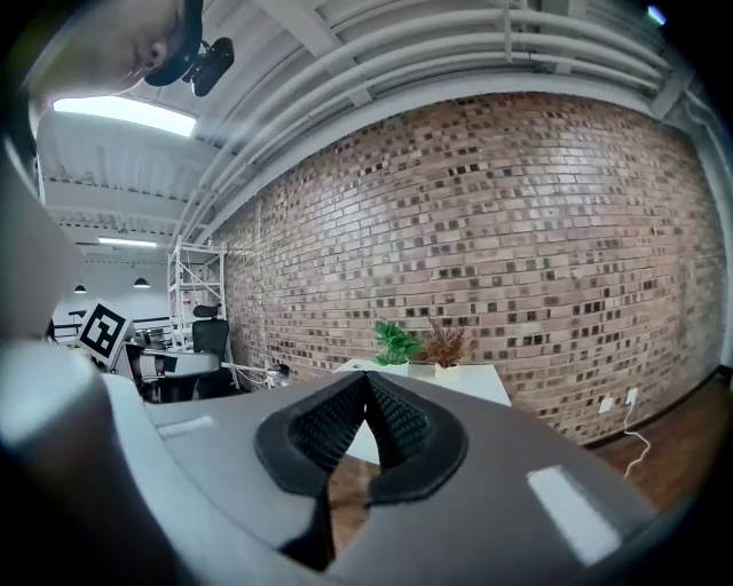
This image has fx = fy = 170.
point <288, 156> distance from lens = 131.4 cm.
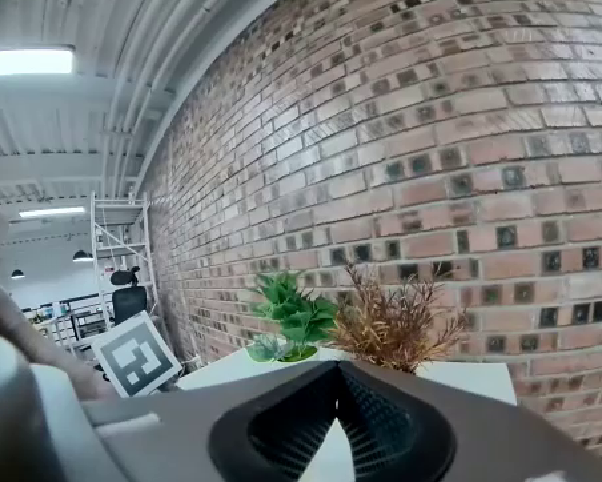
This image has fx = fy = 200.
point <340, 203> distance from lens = 52.9 cm.
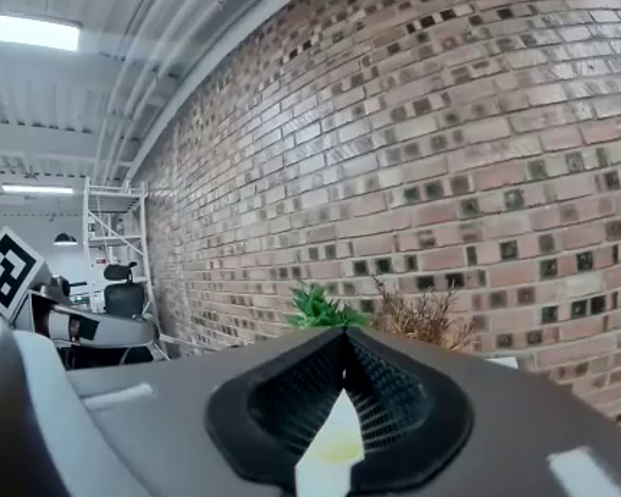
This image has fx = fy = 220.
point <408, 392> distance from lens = 6.3 cm.
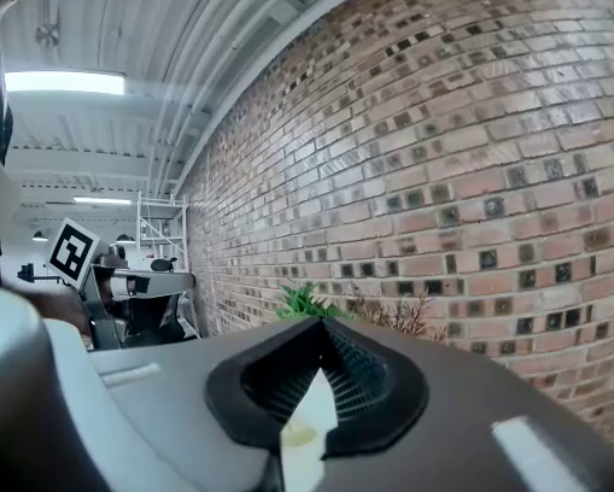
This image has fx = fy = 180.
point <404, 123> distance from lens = 41.2 cm.
